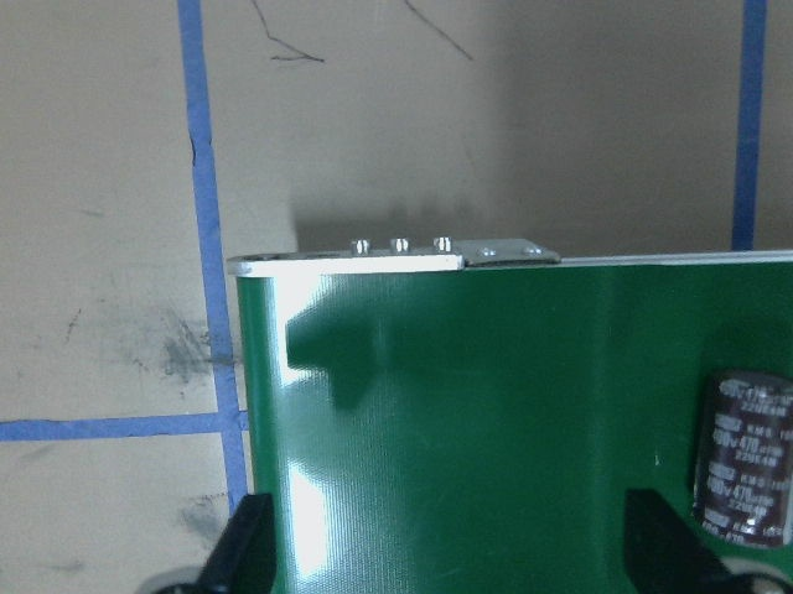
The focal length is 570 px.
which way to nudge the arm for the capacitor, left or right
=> right
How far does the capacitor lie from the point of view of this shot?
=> 199 mm
